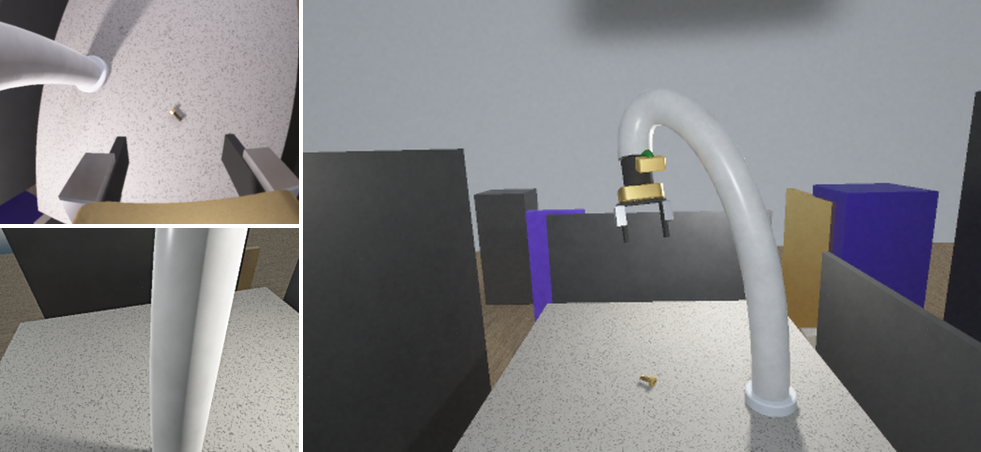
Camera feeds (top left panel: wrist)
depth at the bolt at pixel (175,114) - 39.7 centimeters.
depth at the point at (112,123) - 42.9 centimeters.
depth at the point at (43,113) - 45.4 centimeters.
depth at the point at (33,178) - 62.4 centimeters.
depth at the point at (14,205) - 123.8 centimeters.
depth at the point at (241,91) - 38.9 centimeters.
